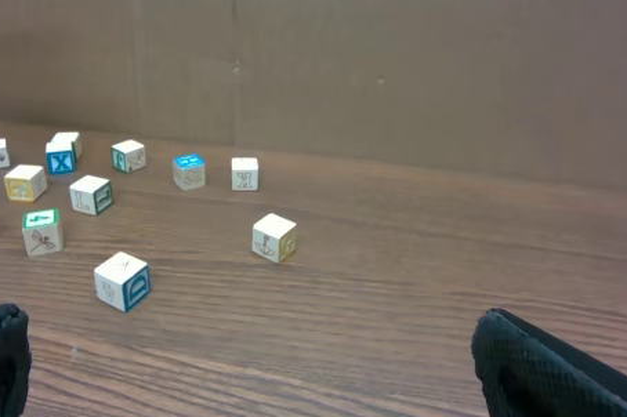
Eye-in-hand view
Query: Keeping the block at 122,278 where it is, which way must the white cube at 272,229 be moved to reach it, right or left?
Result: Left.
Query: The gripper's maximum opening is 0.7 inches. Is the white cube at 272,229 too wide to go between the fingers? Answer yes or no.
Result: Yes.
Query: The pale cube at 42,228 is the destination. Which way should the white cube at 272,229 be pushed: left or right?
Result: Left.
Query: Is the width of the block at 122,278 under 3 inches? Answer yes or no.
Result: Yes.
